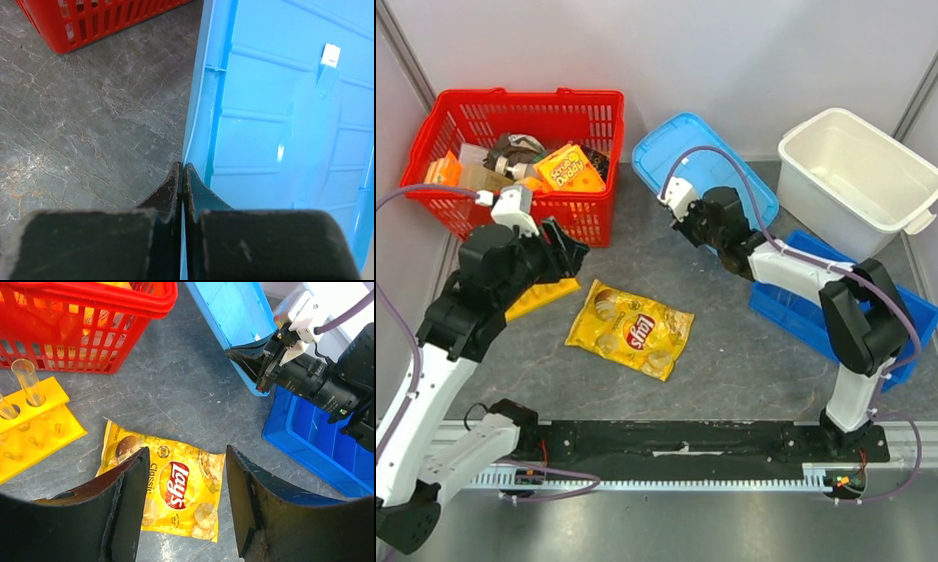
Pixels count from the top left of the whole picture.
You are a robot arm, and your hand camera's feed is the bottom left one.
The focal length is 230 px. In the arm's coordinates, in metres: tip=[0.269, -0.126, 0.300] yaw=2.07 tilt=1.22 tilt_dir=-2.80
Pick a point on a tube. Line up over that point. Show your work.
Tube: at (25, 381)
Spot straight below the gripper: (122, 481)
Gap right in the image ≈ -0.127 m
Gap up in the image ≈ 0.083 m
Image right, in the arm's axes = (cos(yaw), sin(yaw)) = (cos(2.07), sin(2.07)) = (-0.479, 0.878)
Image up, in the arm's axes = (-sin(yaw), cos(yaw)) = (-0.878, -0.479)
Move = gap right × image right + gap up × image up = -0.127 × (-0.479, 0.878) + 0.083 × (-0.878, -0.479) = (-0.012, -0.151) m
Target = tip + move = (0.269, -0.126) + (-0.012, -0.151) = (0.257, -0.277) m
Distance to move = √((-0.012)² + (-0.151)²) = 0.151 m
Already lined up (within 0.02 m)? 0.151 ≥ 0.02, so no
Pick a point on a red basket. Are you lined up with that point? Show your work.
Red basket: at (88, 334)
Spot straight below the gripper: (122, 481)
Gap right in the image ≈ -0.080 m
Gap up in the image ≈ 0.172 m
Image right, in the arm's axes = (cos(yaw), sin(yaw)) = (cos(2.07), sin(2.07)) = (-0.479, 0.878)
Image up, in the arm's axes = (-sin(yaw), cos(yaw)) = (-0.878, -0.479)
Move = gap right × image right + gap up × image up = -0.080 × (-0.479, 0.878) + 0.172 × (-0.878, -0.479) = (-0.113, -0.153) m
Target = tip + move = (0.269, -0.126) + (-0.113, -0.153) = (0.156, -0.279) m
Distance to move = √((-0.113)² + (-0.153)²) = 0.190 m
Lined up (within 0.02 m)? 0.190 ≥ 0.02, so no
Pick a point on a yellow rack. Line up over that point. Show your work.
Yellow rack: at (35, 427)
Spot straight below the gripper: (122, 481)
Gap right in the image ≈ -0.143 m
Gap up in the image ≈ 0.076 m
Image right, in the arm's axes = (cos(yaw), sin(yaw)) = (cos(2.07), sin(2.07)) = (-0.479, 0.878)
Image up, in the arm's axes = (-sin(yaw), cos(yaw)) = (-0.878, -0.479)
Move = gap right × image right + gap up × image up = -0.143 × (-0.479, 0.878) + 0.076 × (-0.878, -0.479) = (0.002, -0.162) m
Target = tip + move = (0.269, -0.126) + (0.002, -0.162) = (0.271, -0.288) m
Distance to move = √(0.002² + (-0.162)²) = 0.162 m
Already lined up (within 0.02 m)? 0.162 ≥ 0.02, so no
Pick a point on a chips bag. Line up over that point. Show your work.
Chips bag: at (169, 495)
Spot straight below the gripper: (122, 481)
Gap right in the image ≈ 0.083 m
Gap up in the image ≈ -0.024 m
Image right, in the arm's axes = (cos(yaw), sin(yaw)) = (cos(2.07), sin(2.07)) = (-0.479, 0.878)
Image up, in the arm's axes = (-sin(yaw), cos(yaw)) = (-0.878, -0.479)
Move = gap right × image right + gap up × image up = 0.083 × (-0.479, 0.878) + (-0.024) × (-0.878, -0.479) = (-0.019, 0.084) m
Target = tip + move = (0.269, -0.126) + (-0.019, 0.084) = (0.250, -0.042) m
Distance to move = √((-0.019)² + 0.084²) = 0.086 m
Already lined up (within 0.02 m)? 0.086 ≥ 0.02, so no
